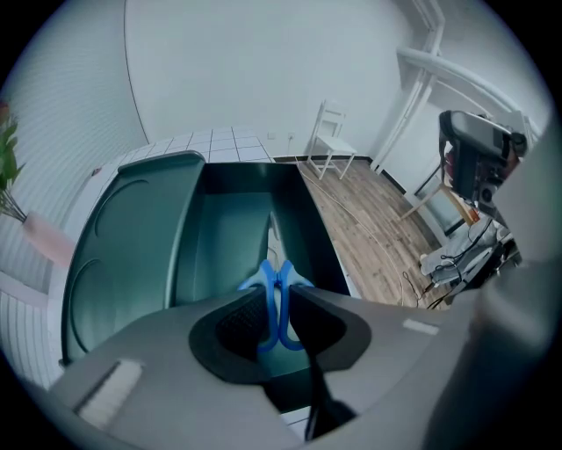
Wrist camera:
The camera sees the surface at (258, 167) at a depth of 17.2 cm.
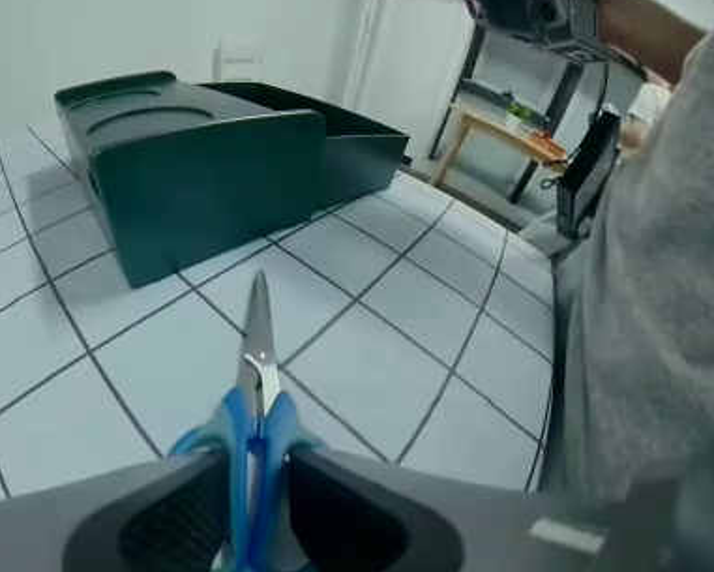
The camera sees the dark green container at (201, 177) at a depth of 12.5 cm.
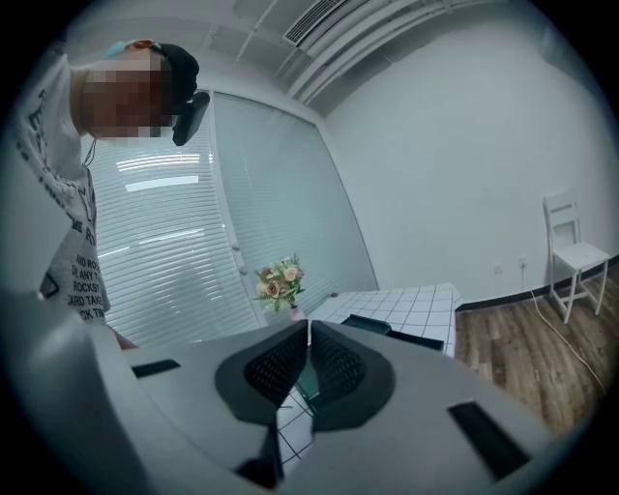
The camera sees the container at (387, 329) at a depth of 30.2 cm.
